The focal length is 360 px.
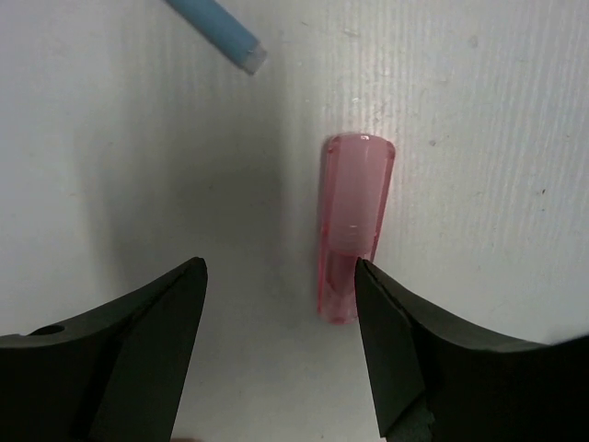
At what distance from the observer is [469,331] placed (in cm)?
7.7

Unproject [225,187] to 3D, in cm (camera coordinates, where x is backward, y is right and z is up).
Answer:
(-15.6, -3.0, 1.7)

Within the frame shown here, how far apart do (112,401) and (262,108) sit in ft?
0.375

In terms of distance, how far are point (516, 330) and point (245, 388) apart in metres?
0.139

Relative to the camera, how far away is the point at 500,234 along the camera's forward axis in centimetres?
16.1

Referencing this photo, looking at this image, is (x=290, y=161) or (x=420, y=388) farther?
(x=290, y=161)

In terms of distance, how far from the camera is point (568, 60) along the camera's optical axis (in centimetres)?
14.0

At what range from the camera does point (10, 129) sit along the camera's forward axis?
0.495 ft

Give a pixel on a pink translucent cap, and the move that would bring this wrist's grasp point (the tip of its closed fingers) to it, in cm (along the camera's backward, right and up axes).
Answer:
(353, 226), offset (-0.2, 3.1, 1.7)

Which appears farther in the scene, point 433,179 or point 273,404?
point 273,404

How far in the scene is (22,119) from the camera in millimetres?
150

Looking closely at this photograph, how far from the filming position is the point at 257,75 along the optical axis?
0.470ft

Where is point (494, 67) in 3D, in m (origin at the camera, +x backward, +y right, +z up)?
(-0.141, 0.079, 0.063)

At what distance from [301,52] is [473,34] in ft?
0.219

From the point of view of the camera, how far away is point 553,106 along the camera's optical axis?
14.5 cm

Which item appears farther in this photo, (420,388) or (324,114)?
(324,114)

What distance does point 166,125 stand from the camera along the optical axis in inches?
5.88

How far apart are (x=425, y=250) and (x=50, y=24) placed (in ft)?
0.593
